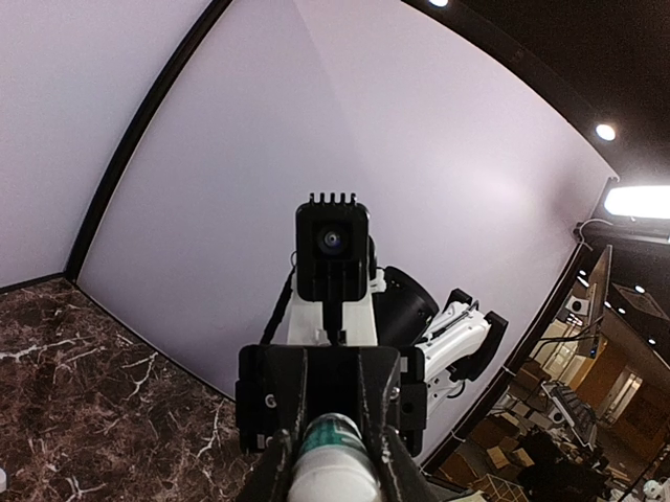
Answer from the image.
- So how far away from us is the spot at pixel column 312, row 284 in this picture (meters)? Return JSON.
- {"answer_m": 0.18}
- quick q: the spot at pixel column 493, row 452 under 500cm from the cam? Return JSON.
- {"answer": true}
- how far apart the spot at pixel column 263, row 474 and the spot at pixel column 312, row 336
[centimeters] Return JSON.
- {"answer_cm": 12}
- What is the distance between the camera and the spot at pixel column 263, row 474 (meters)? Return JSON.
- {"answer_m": 0.07}
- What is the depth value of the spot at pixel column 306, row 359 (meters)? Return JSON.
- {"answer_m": 0.15}
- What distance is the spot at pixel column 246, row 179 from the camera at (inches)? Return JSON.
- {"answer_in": 28}
